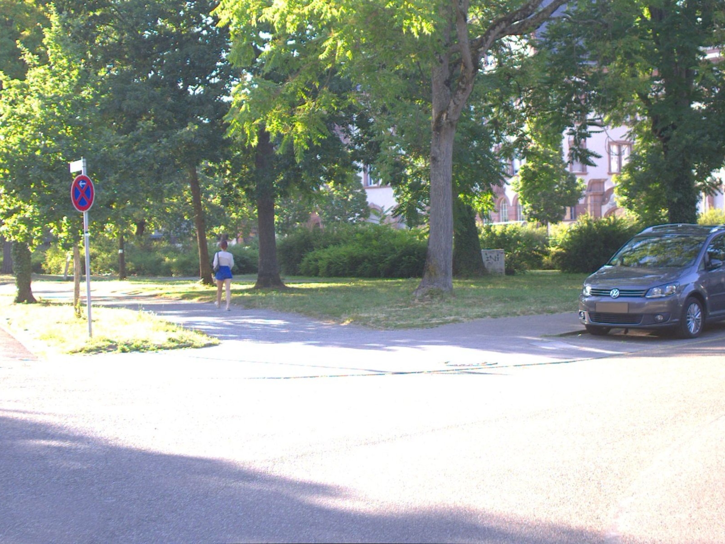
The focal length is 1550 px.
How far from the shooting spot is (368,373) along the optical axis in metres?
19.1

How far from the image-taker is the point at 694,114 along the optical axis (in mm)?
45749

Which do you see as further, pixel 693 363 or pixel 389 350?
pixel 389 350

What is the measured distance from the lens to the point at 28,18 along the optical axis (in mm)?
42520

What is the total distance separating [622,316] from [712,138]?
714 inches

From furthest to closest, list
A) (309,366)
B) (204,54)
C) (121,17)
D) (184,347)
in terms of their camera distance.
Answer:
(121,17)
(204,54)
(184,347)
(309,366)

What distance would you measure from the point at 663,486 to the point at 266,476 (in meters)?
2.49

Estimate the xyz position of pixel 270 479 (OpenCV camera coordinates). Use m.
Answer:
(-0.58, 1.31, 9.84)

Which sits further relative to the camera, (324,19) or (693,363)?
(324,19)

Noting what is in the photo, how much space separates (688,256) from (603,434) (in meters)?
13.9

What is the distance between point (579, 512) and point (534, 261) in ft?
158

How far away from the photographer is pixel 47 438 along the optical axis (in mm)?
12190

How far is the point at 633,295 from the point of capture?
23.0 m

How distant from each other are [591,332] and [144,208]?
1099 centimetres

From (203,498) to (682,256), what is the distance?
17244 mm

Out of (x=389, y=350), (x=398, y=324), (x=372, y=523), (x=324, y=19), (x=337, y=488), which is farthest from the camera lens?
(x=324, y=19)

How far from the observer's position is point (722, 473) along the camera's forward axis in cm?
992

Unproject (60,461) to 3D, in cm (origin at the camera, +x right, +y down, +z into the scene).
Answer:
(-210, 131, 1075)

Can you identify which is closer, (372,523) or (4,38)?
(372,523)

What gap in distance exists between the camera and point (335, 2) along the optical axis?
966 inches

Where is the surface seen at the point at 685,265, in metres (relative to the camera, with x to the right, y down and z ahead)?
(4.85, -0.09, 23.36)

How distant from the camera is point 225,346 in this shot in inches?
947

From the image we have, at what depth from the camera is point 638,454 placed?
10790mm
